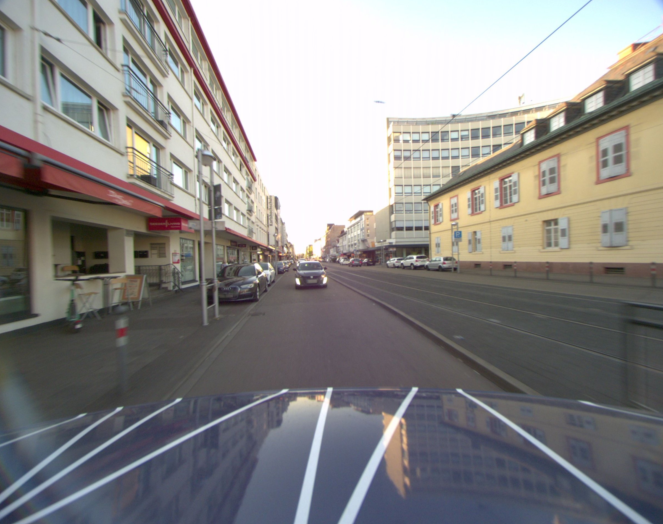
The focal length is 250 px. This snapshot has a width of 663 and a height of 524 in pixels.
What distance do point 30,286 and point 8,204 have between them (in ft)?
5.78

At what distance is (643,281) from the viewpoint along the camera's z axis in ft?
39.2

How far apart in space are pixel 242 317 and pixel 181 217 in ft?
16.1

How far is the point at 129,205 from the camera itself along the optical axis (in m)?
4.98

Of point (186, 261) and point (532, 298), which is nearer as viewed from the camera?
point (532, 298)

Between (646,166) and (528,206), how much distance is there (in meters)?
6.52

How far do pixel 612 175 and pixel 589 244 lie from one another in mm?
3879

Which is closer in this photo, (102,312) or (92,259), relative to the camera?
(102,312)

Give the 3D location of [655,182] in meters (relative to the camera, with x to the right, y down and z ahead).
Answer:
(15.58, -3.82, 12.14)

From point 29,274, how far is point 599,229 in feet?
78.6

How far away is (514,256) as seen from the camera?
2029 cm

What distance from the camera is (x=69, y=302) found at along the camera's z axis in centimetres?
594

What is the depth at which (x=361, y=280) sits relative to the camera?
1676 centimetres

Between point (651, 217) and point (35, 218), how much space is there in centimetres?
2332

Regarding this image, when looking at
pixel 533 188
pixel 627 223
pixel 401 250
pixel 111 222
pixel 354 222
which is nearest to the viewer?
pixel 111 222

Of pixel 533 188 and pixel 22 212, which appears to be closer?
pixel 22 212

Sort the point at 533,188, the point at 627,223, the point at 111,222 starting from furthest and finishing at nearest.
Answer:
1. the point at 533,188
2. the point at 627,223
3. the point at 111,222

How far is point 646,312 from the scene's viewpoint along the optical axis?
20.6 feet

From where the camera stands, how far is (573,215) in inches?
622

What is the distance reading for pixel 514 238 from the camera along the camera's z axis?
2027cm

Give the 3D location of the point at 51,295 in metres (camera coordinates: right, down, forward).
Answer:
(-6.72, 0.80, 6.00)

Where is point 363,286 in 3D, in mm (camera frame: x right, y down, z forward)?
(1738, 1325, 13417)

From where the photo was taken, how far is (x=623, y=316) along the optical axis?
19.3 feet
